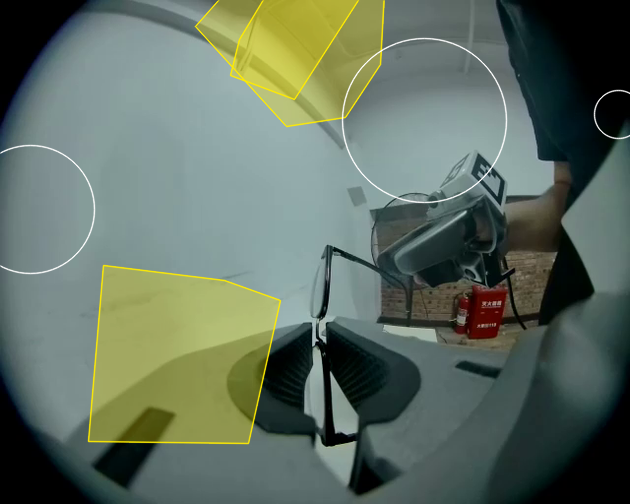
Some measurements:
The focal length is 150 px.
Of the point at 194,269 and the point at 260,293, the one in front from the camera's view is the point at 194,269.
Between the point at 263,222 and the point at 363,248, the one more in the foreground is the point at 263,222.
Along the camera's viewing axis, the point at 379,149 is 141.2 centimeters out.
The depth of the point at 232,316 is 43.8 centimeters.
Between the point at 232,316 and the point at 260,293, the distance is 13.4 centimeters.
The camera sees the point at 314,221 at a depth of 89.3 centimeters.
